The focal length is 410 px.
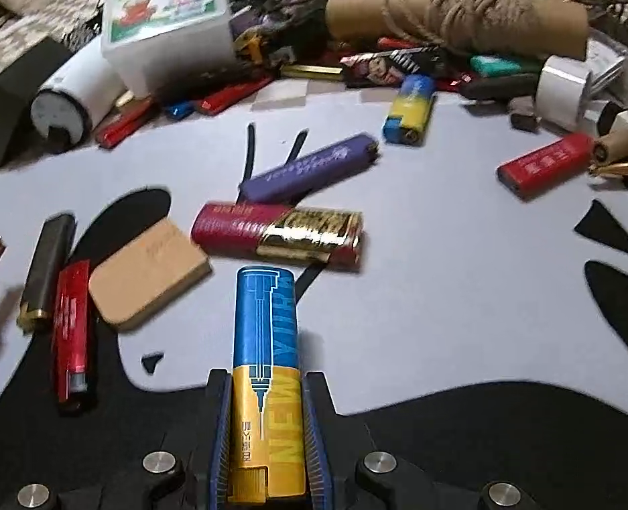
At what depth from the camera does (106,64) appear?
0.988 ft

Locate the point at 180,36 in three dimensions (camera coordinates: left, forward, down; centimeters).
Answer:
(9.2, 26.0, -16.1)

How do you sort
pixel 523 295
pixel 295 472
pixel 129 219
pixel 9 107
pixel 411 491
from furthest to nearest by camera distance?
pixel 9 107 > pixel 129 219 > pixel 523 295 > pixel 295 472 > pixel 411 491

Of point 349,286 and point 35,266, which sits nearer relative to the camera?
point 349,286

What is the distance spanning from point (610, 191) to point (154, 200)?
0.879 ft

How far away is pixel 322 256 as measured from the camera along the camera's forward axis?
0.582 ft

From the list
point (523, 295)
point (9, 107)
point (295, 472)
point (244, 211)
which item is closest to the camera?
point (295, 472)

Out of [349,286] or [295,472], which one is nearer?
[295,472]

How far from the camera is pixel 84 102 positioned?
27.8 centimetres

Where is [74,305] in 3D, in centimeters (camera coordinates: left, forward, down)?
(11.4, 17.2, 2.3)

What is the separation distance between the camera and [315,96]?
0.29m

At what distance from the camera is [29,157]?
0.31 m

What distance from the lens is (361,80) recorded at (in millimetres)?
289

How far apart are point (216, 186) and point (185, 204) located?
20 millimetres

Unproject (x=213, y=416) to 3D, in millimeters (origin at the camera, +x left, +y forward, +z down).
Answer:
(22, 87, 37)

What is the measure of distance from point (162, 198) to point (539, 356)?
8.26 inches

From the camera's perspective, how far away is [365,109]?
26.3 centimetres

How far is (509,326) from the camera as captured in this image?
0.497 feet

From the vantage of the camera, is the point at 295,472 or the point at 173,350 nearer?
the point at 295,472

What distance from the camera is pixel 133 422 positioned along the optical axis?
0.14 m

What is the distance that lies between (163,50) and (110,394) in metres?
0.24

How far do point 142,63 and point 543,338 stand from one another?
1.015 feet

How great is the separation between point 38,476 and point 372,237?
0.18 metres
